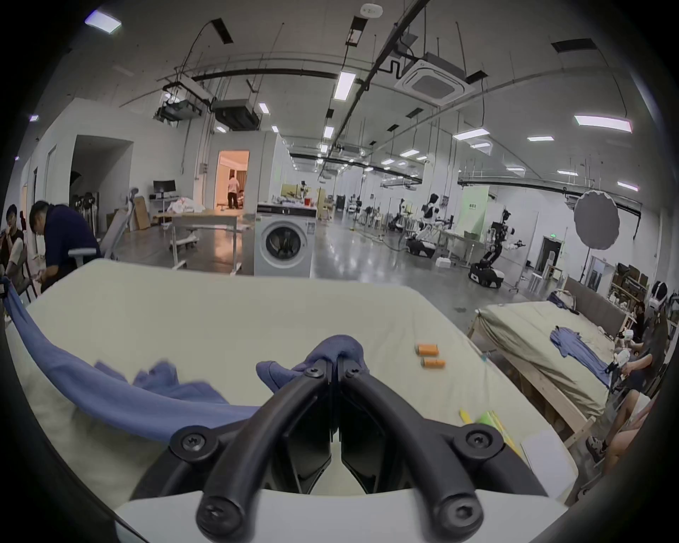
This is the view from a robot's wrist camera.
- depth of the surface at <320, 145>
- About 279.1 in.
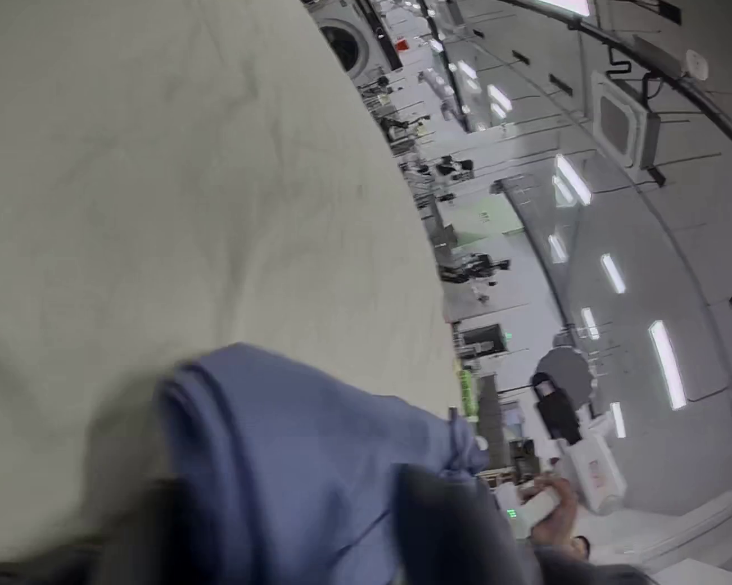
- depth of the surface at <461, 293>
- About 216.7 in.
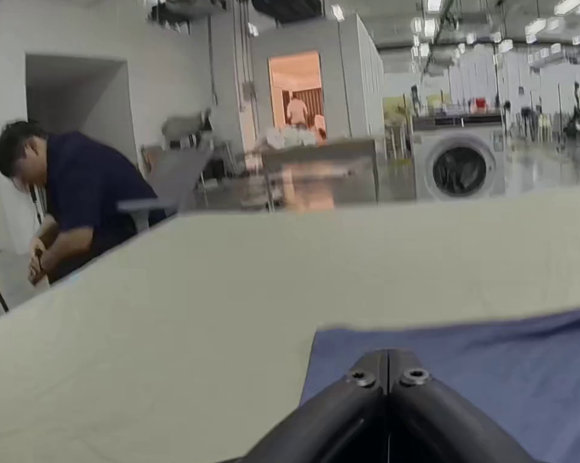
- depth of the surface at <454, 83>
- About 269.3 in.
